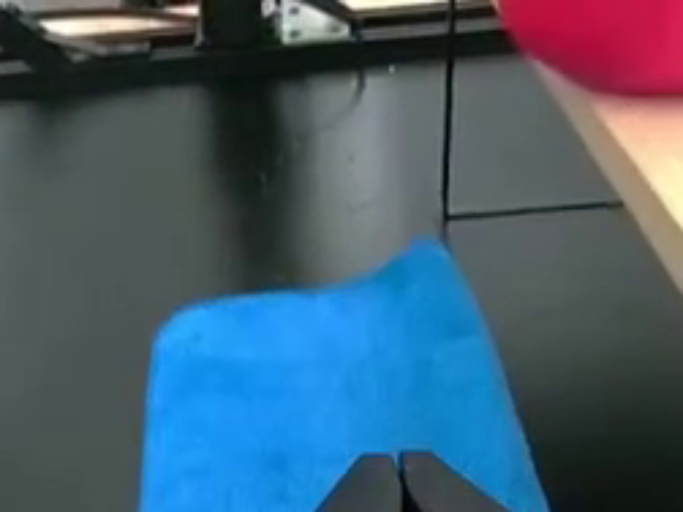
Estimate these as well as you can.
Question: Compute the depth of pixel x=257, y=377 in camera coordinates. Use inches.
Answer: 14.2 inches

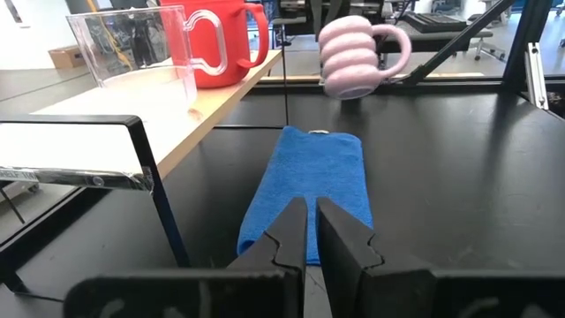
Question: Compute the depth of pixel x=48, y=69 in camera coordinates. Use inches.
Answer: 192.7 inches

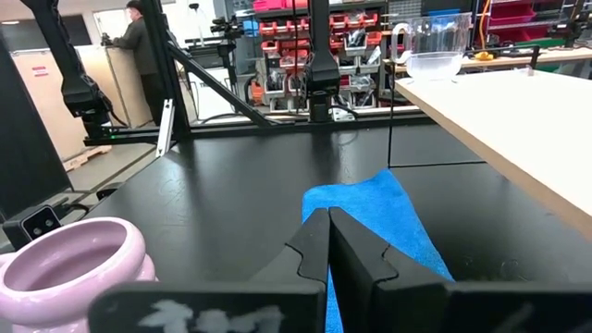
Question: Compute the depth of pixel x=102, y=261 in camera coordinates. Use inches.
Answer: 9.6 inches

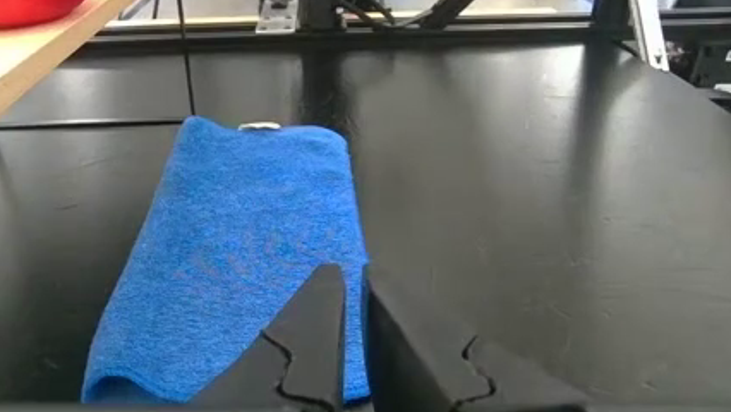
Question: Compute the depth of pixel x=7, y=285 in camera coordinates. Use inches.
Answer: 12.0 inches

